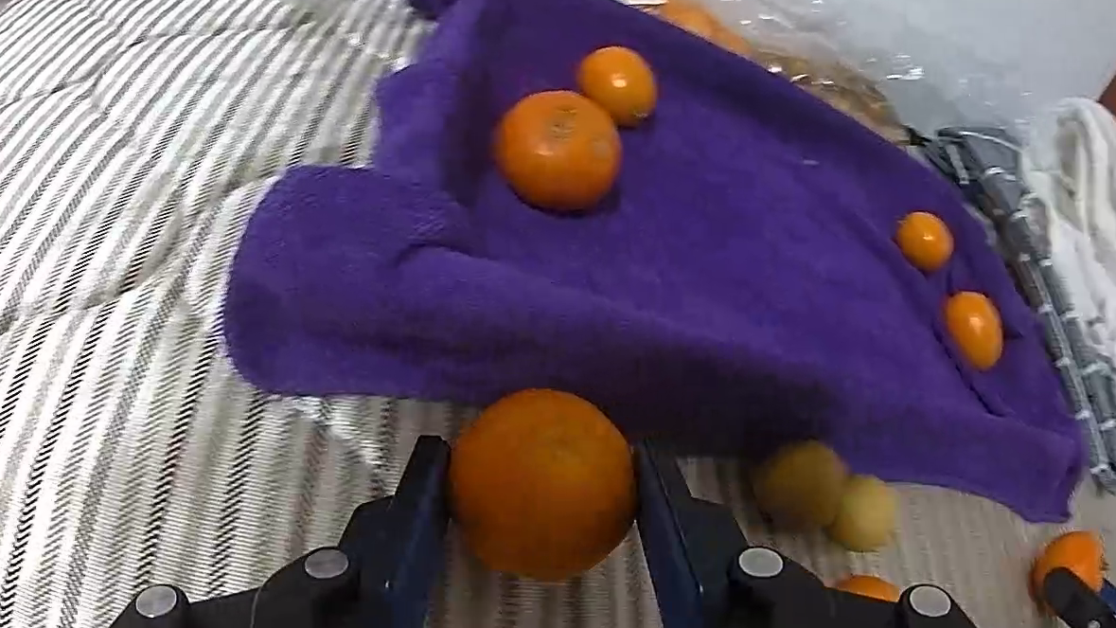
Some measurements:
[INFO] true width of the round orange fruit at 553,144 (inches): 1.6
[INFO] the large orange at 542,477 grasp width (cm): 3.5
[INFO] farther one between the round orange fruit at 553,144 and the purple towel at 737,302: purple towel
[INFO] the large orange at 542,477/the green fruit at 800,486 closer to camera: large orange
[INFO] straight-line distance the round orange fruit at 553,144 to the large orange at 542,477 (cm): 10.5
